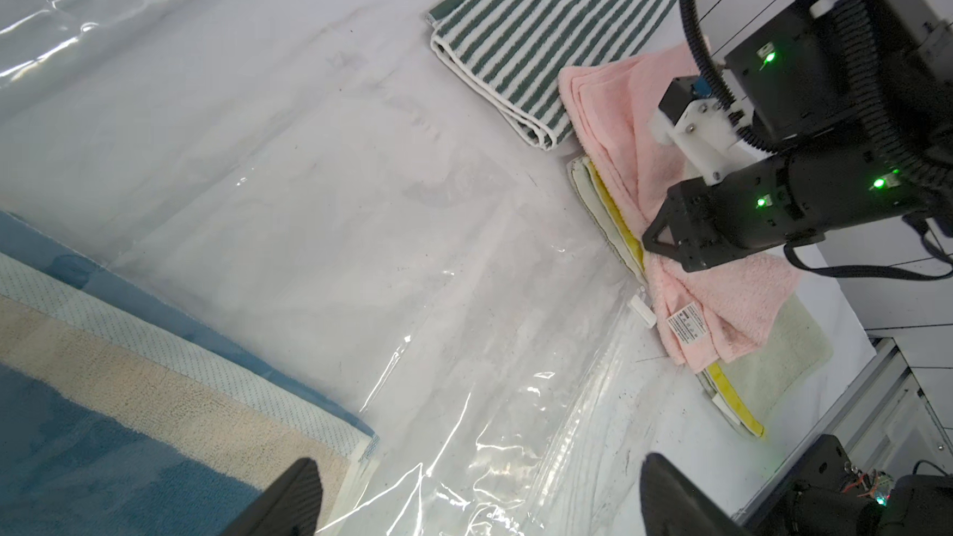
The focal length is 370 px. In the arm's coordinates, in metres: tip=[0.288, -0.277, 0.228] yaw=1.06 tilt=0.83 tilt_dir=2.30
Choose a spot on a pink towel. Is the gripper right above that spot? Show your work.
Pink towel: pixel (612, 96)
Spot straight below the gripper: (372, 413)
Offset right in the image ≈ 0.225 m
Offset up in the image ≈ 0.292 m
Image right, in the arm's axes = (cos(yaw), sin(yaw)) = (cos(1.06), sin(1.06)) = (0.489, 0.872)
Image up, in the arm's axes = (-sin(yaw), cos(yaw)) = (-0.872, 0.489)
Move = offset right × image right + offset up × image up = 0.225 × (0.489, 0.872) + 0.292 × (-0.872, 0.489) = (-0.145, 0.339) m
Goal = tip + move = (0.288, -0.277) + (-0.145, 0.339) = (0.143, 0.062) m
Distance to move = √((-0.145)² + 0.339²) = 0.369 m
Lined up (within 0.02 m)? 0.369 ≥ 0.02, so no
